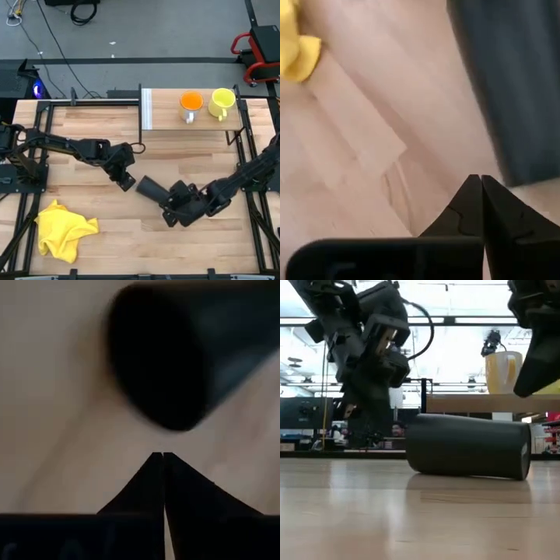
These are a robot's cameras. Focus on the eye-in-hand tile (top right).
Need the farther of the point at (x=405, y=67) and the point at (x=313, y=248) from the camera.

the point at (x=405, y=67)

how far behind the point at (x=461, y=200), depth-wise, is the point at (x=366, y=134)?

18.4 centimetres

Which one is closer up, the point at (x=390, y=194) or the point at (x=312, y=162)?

the point at (x=390, y=194)

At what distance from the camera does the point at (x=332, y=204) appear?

26.5 centimetres

